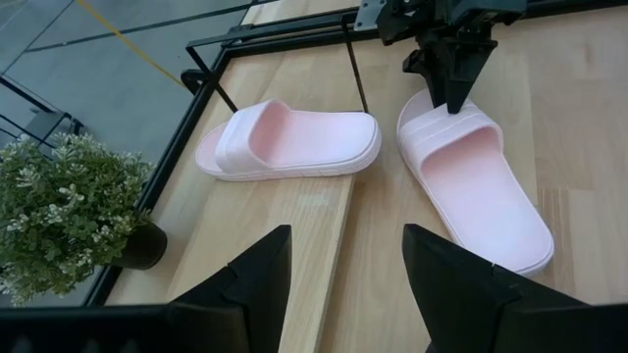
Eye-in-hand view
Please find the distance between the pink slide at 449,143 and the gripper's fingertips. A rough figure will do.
27cm
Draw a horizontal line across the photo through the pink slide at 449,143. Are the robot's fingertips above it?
no
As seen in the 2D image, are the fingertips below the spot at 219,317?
no
